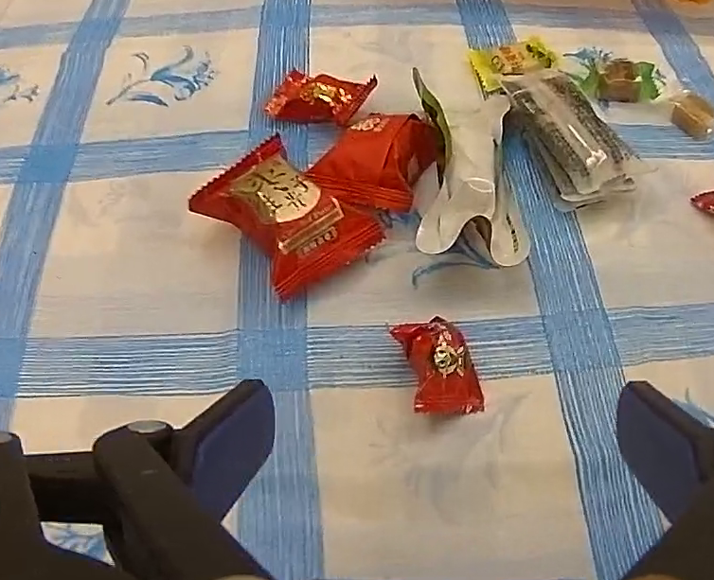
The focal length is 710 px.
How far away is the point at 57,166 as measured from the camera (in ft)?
1.058

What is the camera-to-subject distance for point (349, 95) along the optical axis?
1.067 ft

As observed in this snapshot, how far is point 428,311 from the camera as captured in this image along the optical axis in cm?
27.5

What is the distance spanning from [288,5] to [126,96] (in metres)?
0.116

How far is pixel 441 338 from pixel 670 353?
9.7cm

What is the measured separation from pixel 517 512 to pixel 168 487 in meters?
0.169

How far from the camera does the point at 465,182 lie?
0.283 meters

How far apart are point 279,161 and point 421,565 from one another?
16.4cm

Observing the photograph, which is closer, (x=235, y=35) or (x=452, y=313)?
(x=452, y=313)

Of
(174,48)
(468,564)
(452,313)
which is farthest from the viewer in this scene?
(174,48)

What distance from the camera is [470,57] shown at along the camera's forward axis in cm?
35.9

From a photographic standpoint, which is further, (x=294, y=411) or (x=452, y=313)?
(x=452, y=313)

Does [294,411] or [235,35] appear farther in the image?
[235,35]

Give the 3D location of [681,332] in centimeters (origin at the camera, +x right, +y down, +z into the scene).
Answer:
(13.1, 1.9, 26.7)

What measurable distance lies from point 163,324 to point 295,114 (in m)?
0.124

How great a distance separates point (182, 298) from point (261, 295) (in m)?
0.033

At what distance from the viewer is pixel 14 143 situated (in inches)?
13.13

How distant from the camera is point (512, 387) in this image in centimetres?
25.5

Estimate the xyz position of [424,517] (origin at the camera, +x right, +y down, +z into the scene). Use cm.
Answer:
(2.1, 7.6, 22.7)

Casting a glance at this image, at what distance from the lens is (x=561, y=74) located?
13.43 inches

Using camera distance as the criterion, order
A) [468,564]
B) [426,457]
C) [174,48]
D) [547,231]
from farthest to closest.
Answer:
[174,48] → [547,231] → [426,457] → [468,564]

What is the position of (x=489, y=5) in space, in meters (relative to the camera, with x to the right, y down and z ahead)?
(0.079, -0.174, 0.402)

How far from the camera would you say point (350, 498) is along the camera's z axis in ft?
0.760
